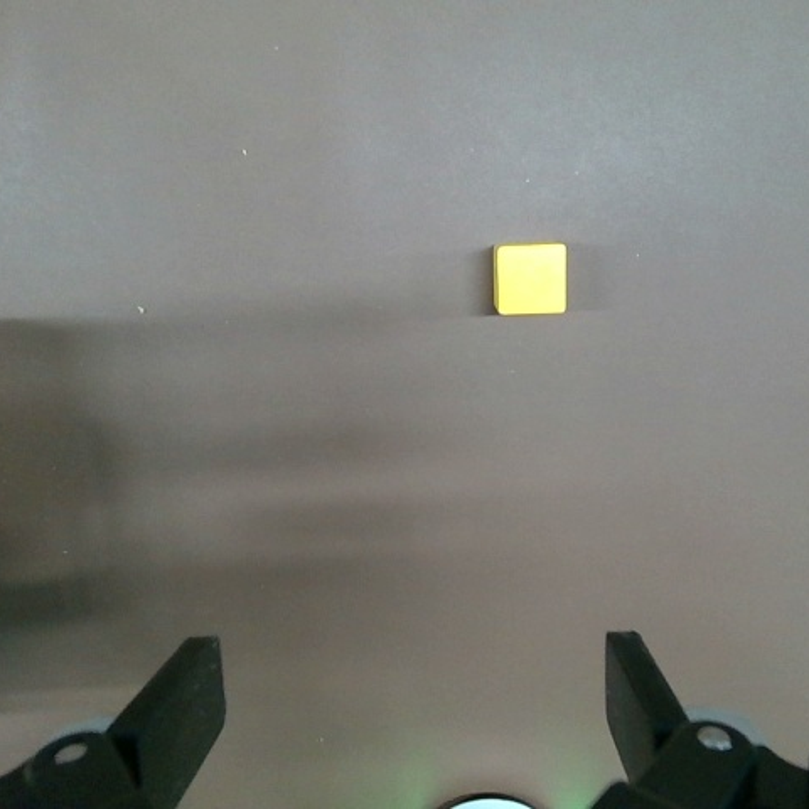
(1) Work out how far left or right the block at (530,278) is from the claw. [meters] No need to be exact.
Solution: Right by 0.07 m
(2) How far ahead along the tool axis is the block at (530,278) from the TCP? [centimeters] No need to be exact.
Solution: About 33 cm
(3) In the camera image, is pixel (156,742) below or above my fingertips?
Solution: Below
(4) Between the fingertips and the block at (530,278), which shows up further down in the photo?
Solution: The fingertips
